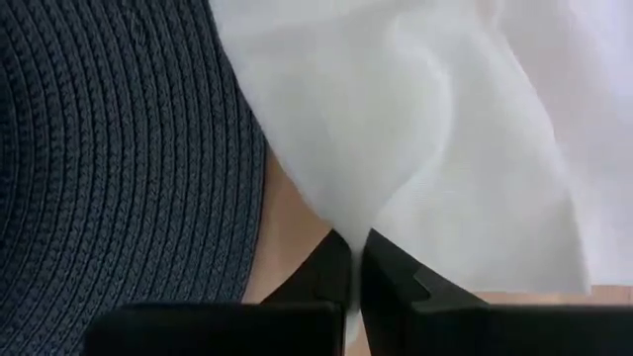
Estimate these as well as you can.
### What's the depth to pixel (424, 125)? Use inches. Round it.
6 inches

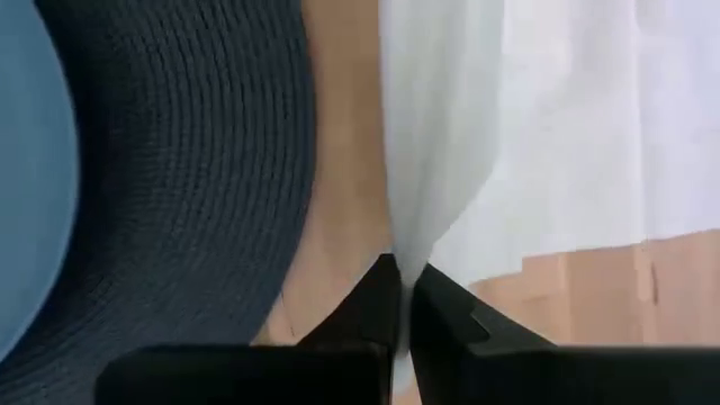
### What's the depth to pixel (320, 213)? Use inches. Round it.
7 inches

